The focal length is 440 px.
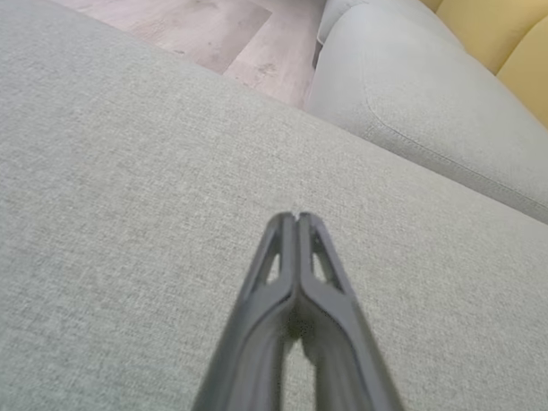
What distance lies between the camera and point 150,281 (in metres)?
0.187

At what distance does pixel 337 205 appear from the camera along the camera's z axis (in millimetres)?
287

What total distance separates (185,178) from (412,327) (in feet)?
0.478

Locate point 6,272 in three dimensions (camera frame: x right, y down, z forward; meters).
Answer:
(-0.099, 0.025, 0.166)

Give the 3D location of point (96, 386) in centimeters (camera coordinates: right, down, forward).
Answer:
(-5.9, 6.0, 14.9)

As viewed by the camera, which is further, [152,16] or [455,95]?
[152,16]

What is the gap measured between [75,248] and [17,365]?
0.053 m

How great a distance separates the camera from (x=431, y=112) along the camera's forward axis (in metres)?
0.671

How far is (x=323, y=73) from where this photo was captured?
109.1 centimetres

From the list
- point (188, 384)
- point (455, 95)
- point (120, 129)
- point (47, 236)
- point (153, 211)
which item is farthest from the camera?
point (455, 95)

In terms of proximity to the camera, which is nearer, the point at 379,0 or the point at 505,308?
the point at 505,308

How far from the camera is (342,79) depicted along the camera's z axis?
0.844m

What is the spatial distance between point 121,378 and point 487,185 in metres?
0.606

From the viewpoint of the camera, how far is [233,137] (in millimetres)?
305

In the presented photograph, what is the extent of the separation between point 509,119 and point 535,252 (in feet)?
1.985

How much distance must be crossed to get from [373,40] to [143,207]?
908 mm

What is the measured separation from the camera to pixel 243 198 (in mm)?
253

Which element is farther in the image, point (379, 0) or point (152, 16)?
point (379, 0)

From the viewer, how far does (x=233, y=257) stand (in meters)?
0.214

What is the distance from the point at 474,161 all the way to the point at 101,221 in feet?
1.884

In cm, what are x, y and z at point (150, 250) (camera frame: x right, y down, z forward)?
(-5.5, 2.0, 19.9)

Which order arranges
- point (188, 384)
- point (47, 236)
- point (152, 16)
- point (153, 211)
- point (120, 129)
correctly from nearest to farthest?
point (188, 384) < point (47, 236) < point (153, 211) < point (120, 129) < point (152, 16)

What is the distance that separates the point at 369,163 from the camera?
0.375m
